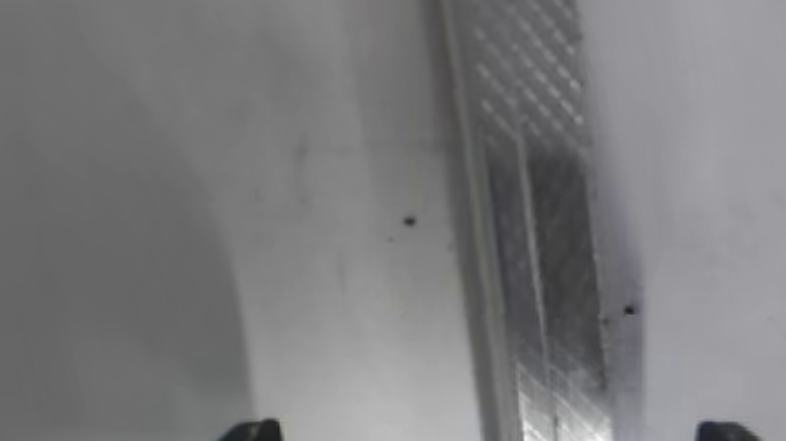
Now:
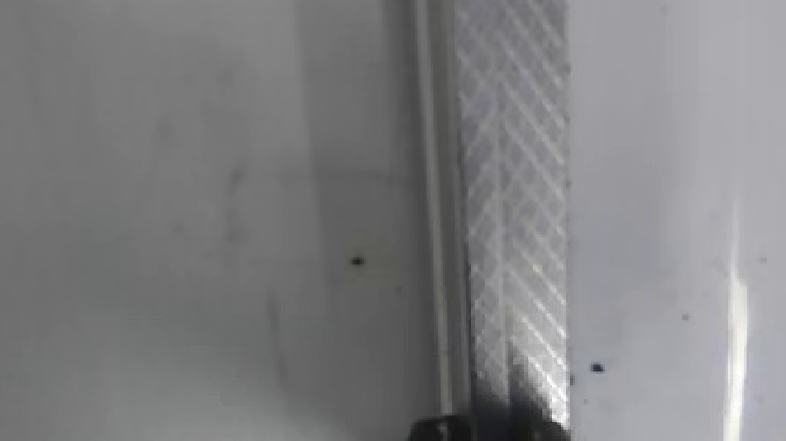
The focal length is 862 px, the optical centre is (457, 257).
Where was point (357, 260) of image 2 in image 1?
[409, 221]
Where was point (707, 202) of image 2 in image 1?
[727, 156]
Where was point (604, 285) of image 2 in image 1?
[632, 235]
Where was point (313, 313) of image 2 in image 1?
[373, 267]
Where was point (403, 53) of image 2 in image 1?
[438, 36]
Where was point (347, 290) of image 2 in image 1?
[400, 246]
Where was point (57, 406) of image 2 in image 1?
[164, 350]
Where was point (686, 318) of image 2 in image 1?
[714, 264]
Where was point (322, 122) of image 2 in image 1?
[371, 99]
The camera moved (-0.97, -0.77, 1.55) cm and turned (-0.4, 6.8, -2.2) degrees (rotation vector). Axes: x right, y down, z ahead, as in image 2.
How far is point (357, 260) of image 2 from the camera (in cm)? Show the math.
Same point in image 1: (409, 221)
Lens distortion: small
Corrected for the turn = (409, 221) rotated by (0.4, -6.8, 2.2) degrees = (307, 211)
Shift in x = 307 - 357 = -50 px
Pixels from centre = 307 - 457 = -150 px
Depth = (focal length * move right - pixels from centre * move ahead) / shift = (862 * (-0.97) - (-150) * 1.55) / (-50) = (-836.14 - (-232.5)) / (-50) = -603.64 / (-50) = 12.1 cm
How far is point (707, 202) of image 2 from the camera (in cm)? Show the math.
Same point in image 1: (727, 156)
Lens distortion: small
Corrected for the turn = (727, 156) rotated by (0.4, -6.8, 2.2) degrees = (622, 161)
Shift in x = 622 - 707 = -85 px
Pixels from centre = 622 - 457 = 165 px
Depth = (focal length * move right - pixels from centre * move ahead) / shift = (862 * (-0.97) - 165 * 1.55) / (-85) = (-836.14 - 255.75) / (-85) = -1091.89 / (-85) = 12.8 cm
